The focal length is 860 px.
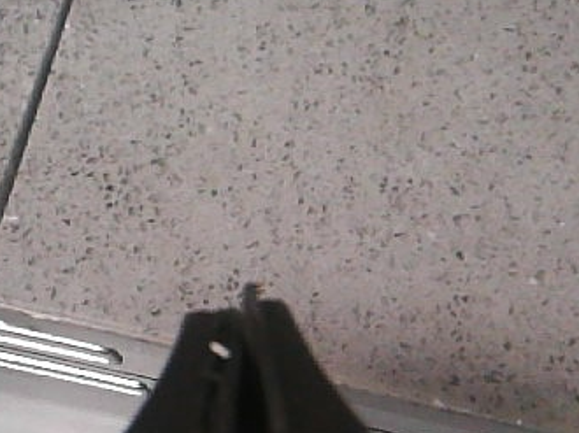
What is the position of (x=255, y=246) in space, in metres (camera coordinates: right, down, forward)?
(-0.010, 0.009, 0.260)

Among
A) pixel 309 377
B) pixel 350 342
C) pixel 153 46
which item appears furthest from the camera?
pixel 153 46

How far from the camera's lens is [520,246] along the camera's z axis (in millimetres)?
266

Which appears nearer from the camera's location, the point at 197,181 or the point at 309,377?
the point at 309,377

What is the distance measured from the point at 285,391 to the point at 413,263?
175 millimetres

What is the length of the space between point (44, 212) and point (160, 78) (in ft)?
0.185

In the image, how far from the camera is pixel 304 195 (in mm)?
265

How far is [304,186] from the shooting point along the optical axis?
0.874 ft

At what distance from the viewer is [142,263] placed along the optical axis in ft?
0.838

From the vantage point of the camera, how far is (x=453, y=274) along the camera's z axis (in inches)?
10.32

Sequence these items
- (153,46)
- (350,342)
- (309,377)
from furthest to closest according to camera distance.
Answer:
(153,46)
(350,342)
(309,377)

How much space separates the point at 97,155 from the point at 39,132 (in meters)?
0.020

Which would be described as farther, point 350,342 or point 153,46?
point 153,46

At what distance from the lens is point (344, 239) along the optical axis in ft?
0.861

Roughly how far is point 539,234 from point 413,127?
0.049m

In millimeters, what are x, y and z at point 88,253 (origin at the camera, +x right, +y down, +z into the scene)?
(-60, 11, 255)

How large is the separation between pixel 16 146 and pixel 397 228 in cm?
12.0

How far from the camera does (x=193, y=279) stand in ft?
0.838

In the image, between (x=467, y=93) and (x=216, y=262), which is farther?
(x=467, y=93)

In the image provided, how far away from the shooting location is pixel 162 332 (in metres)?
0.250

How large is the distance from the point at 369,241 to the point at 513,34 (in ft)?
0.285

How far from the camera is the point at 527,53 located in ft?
0.935

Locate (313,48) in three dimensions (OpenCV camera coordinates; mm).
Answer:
(8, -55, 280)
